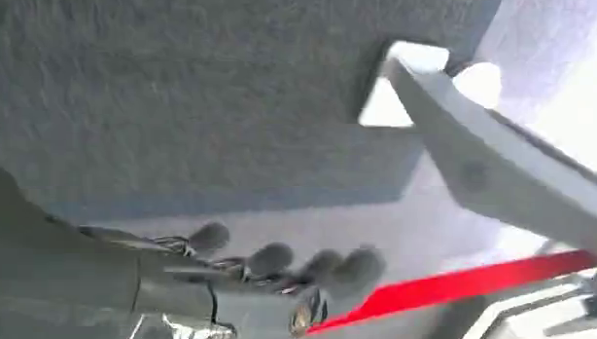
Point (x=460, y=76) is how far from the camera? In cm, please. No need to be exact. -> 143 centimeters
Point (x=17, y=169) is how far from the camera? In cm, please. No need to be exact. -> 107 centimeters
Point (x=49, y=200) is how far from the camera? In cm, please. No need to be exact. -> 116 centimeters
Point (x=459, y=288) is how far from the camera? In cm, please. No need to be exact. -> 76 centimeters
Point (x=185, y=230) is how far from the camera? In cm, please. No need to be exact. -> 146 centimeters
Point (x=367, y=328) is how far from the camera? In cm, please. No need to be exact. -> 256 centimeters
